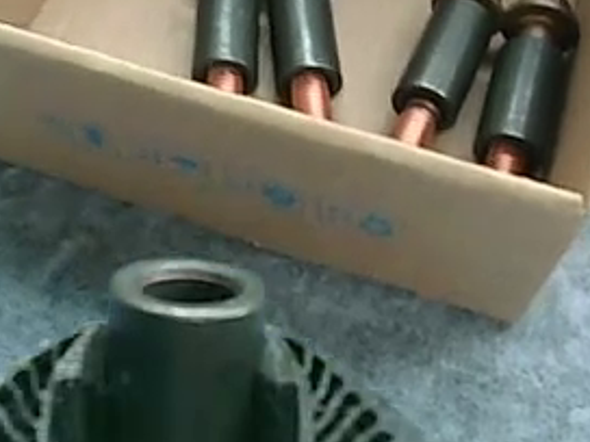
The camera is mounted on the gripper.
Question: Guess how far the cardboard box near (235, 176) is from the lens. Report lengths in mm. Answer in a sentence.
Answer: Seen from the camera, the cardboard box near (235, 176) lies at a depth of 219 mm.

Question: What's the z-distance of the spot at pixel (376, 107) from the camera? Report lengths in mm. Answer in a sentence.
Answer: The estimated depth of the spot at pixel (376, 107) from the camera is 265 mm.

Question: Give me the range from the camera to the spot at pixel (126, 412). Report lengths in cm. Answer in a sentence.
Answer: In this image, the depth of the spot at pixel (126, 412) is roughly 11.4 cm.

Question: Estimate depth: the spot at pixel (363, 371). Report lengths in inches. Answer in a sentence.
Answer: The distance between the lens and the spot at pixel (363, 371) is 9.0 in.

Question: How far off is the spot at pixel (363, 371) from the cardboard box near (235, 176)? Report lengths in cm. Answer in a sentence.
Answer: In the real scene, the cardboard box near (235, 176) and the spot at pixel (363, 371) are separated by 5.4 cm, point to point.

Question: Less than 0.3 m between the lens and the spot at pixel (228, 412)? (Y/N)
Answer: Y

